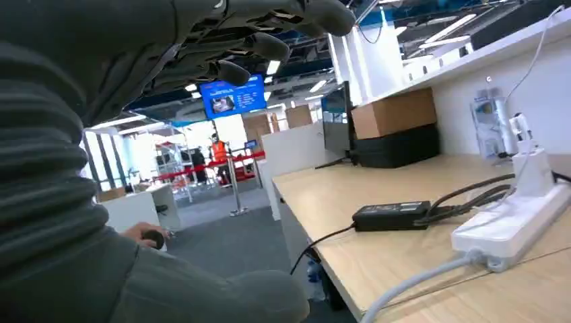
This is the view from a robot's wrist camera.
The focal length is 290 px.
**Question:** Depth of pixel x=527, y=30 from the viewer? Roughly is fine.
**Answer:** Its depth is about 436 mm.

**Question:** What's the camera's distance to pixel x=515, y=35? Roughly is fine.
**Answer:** The depth is 457 mm.

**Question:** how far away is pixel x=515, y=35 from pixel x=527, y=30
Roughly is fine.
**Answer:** Roughly 22 mm in a straight line.

